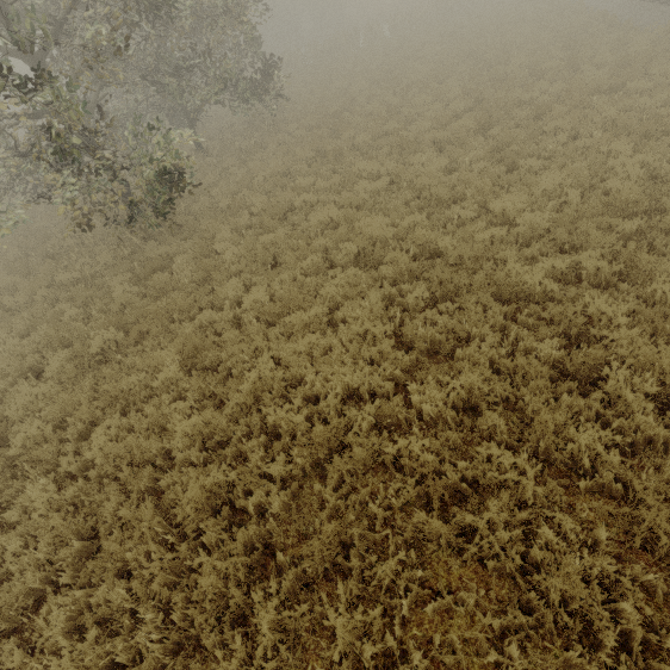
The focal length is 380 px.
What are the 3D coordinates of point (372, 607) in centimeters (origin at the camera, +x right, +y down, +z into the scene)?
(38, 279, 405)

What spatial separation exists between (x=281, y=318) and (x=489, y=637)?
543 centimetres

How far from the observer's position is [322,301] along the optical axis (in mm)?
7408

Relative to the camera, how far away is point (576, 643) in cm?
357

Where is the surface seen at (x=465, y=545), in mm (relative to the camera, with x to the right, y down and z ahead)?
(1281, 2063, 3887)

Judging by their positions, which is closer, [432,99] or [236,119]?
[432,99]

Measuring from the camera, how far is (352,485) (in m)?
4.98

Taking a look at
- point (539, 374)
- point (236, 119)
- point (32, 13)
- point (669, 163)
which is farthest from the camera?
point (236, 119)

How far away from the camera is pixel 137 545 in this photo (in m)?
4.53

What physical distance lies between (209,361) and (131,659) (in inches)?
166

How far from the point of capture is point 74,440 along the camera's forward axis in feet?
20.6

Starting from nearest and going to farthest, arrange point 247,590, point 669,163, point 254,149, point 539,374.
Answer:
point 247,590, point 539,374, point 669,163, point 254,149

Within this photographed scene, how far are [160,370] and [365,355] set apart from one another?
12.4 ft

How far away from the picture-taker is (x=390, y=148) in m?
12.3

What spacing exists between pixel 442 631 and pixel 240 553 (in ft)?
7.18

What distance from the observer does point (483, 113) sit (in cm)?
1194

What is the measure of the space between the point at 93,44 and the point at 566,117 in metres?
13.6

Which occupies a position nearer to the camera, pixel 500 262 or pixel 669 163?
pixel 500 262

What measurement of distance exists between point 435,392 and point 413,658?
9.26ft

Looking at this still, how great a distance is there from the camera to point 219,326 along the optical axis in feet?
24.6

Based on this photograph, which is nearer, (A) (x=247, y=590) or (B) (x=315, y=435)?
(A) (x=247, y=590)

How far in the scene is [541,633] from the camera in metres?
3.66
